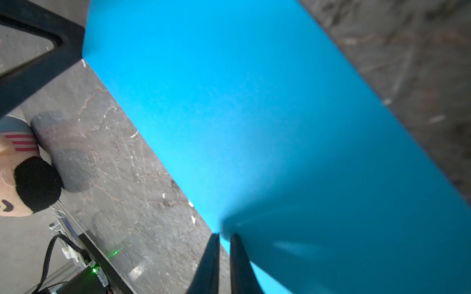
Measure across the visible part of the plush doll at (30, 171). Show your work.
Physical size ≈ 15.3 cm
Opposite edges: (30, 128), (30, 214)
Size in pixels = 214 - 128 = 86 px
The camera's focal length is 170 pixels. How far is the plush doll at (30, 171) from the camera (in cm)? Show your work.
Depth = focal length · physical size / size in pixels = 170 · 15.3 / 86 = 30.2 cm
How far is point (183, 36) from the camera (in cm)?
6.6
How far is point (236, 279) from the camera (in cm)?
6.2
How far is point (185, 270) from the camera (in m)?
0.143
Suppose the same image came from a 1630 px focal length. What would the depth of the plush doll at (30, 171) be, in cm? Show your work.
Depth = focal length · physical size / size in pixels = 1630 · 15.3 / 86 = 290.0 cm
